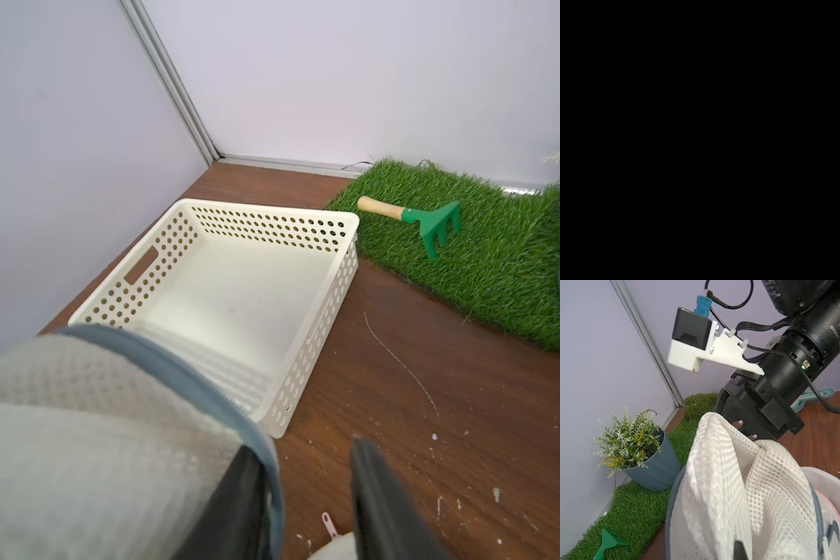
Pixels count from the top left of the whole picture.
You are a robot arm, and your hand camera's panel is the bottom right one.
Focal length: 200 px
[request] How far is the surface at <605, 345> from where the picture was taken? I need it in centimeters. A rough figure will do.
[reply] approximately 61cm
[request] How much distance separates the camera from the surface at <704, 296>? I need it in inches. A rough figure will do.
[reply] approximately 8in
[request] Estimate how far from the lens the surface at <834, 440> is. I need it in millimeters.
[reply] approximately 446mm
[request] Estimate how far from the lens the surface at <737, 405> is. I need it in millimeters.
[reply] approximately 190mm
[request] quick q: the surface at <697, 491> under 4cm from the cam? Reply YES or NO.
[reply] NO
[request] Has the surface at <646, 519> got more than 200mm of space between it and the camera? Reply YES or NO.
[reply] YES
